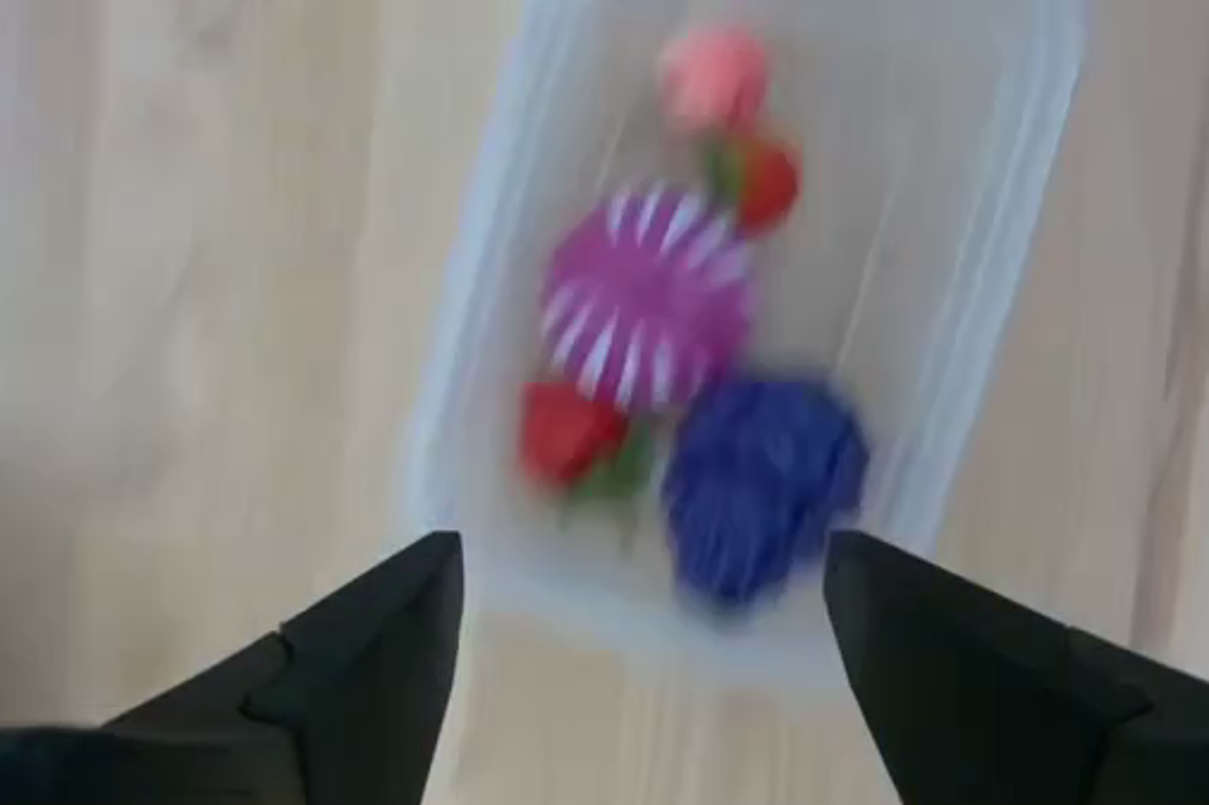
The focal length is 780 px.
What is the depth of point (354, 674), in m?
0.067
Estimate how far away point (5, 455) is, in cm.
25.3
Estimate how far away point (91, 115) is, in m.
0.244
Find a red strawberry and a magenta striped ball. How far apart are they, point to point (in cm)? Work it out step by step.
Red strawberry: at (569, 426), depth ≈ 19.9 cm
Magenta striped ball: at (651, 278), depth ≈ 18.2 cm
Offset in the image plane ≈ 4.0 cm
Depth offset = 19.9 - 18.2 = 1.7 cm
Distance = sqrt(offset in the image plane^2 + depth offset^2) = sqrt(4.0^2 + 1.7^2) = 4.3 cm
